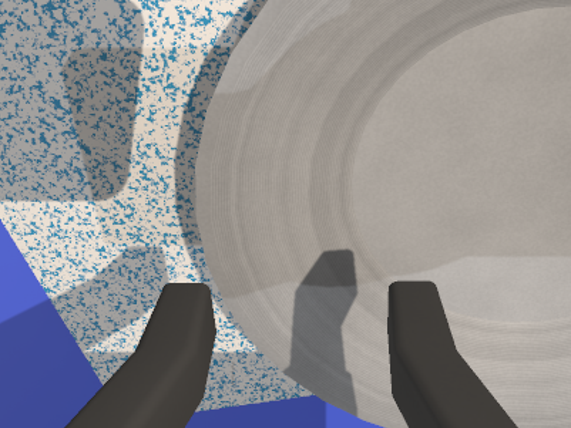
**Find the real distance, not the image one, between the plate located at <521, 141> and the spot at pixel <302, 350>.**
78 millimeters

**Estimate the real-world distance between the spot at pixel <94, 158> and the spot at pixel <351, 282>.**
72 millimeters

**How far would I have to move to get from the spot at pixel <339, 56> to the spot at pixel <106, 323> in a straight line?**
114 millimeters

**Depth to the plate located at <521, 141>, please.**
173 millimeters

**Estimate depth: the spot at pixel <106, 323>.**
225 millimeters

